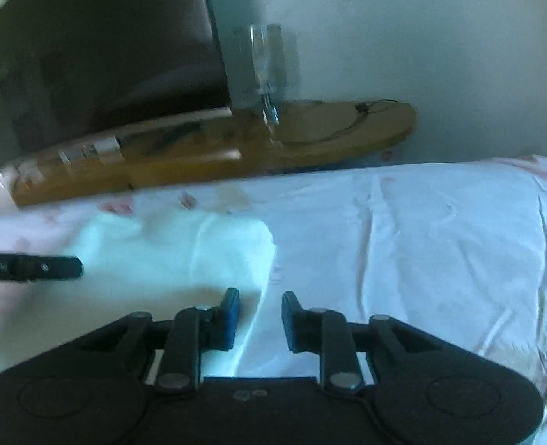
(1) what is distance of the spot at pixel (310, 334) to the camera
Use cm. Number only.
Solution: 9.8
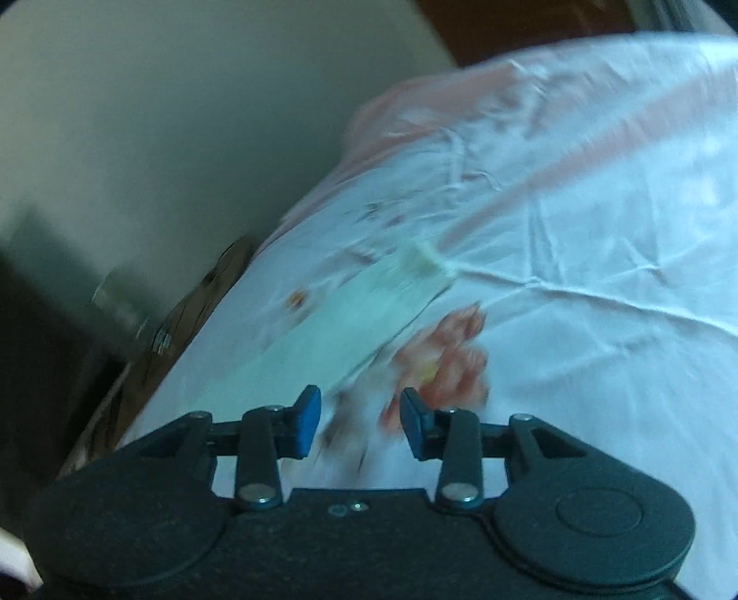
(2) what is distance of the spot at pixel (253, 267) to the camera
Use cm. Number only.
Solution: 52.8
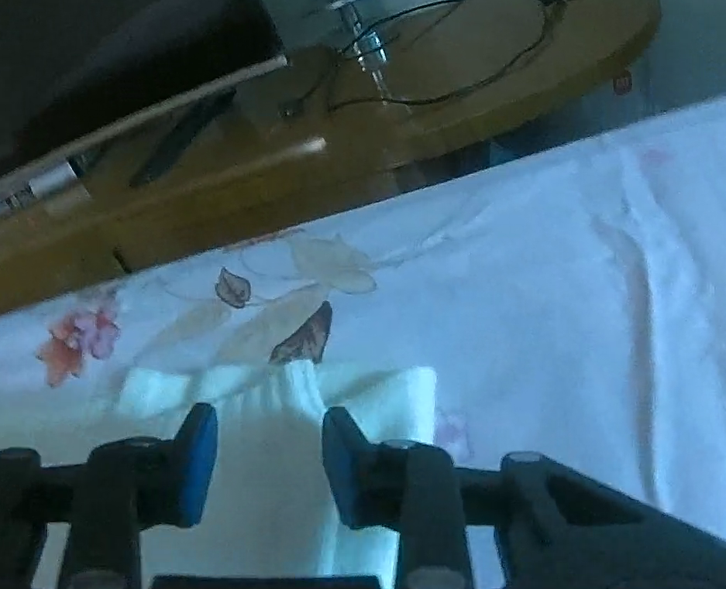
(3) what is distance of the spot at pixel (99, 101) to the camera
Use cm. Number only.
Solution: 71.4
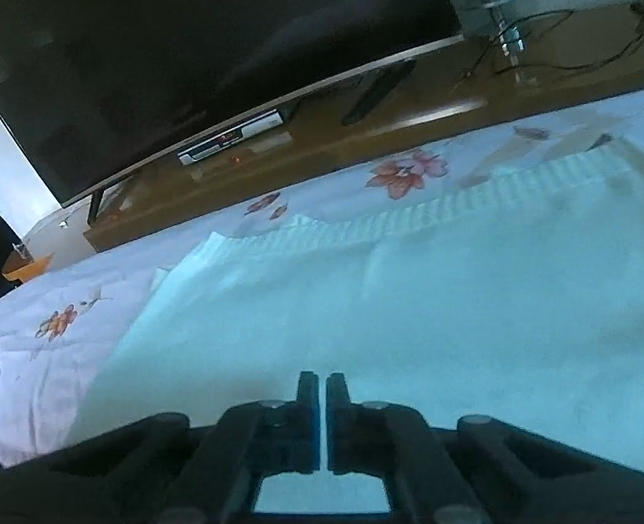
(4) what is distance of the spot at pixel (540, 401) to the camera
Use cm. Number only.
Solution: 16.4
